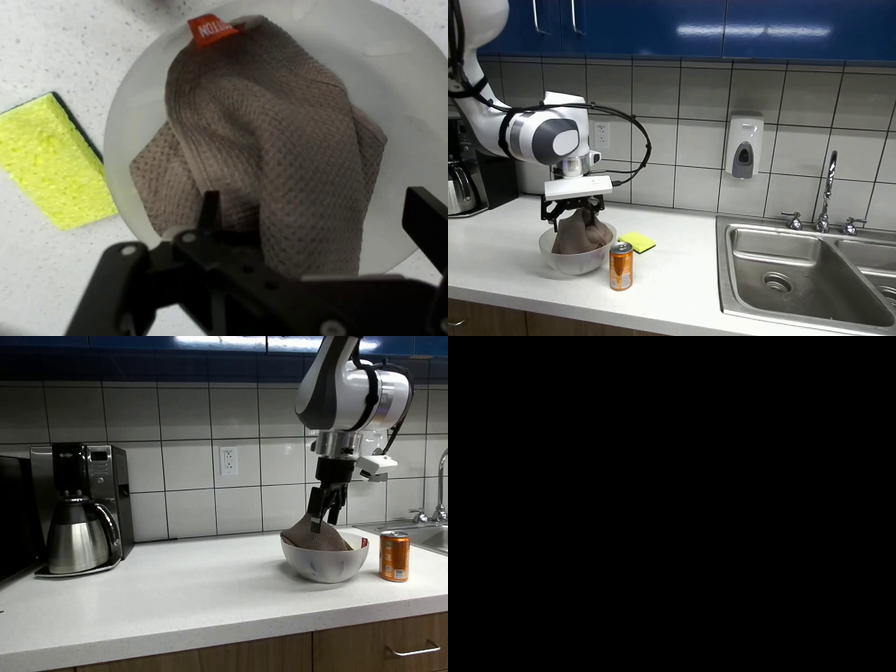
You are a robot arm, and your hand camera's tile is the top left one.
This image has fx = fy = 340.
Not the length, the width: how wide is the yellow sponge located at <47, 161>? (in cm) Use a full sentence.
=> The breadth of the yellow sponge located at <47, 161> is about 7.2cm.
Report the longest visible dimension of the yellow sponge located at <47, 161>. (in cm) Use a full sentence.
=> Based on the photo, the length of the yellow sponge located at <47, 161> is estimated at 10.9cm.
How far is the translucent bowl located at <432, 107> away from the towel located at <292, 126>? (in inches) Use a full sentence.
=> From the translucent bowl located at <432, 107> to the towel located at <292, 126> it is 2.9in.
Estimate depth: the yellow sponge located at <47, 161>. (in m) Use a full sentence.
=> The yellow sponge located at <47, 161> lies at roughly 0.273m from the camera.
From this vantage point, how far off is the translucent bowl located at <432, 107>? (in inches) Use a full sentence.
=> The translucent bowl located at <432, 107> has a depth from the camera of 6.9in.
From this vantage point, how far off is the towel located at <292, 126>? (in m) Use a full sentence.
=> Measured from the camera, the towel located at <292, 126> is 0.166m away.
